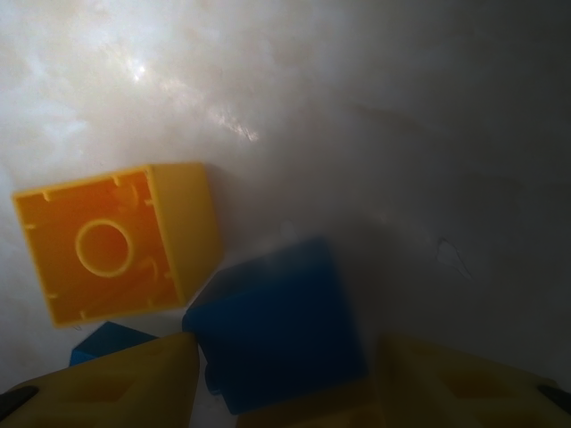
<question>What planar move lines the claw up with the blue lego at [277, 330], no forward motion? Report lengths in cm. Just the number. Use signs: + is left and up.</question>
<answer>[+0.3, +0.9]</answer>
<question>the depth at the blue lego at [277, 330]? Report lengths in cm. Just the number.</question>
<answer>8.7</answer>
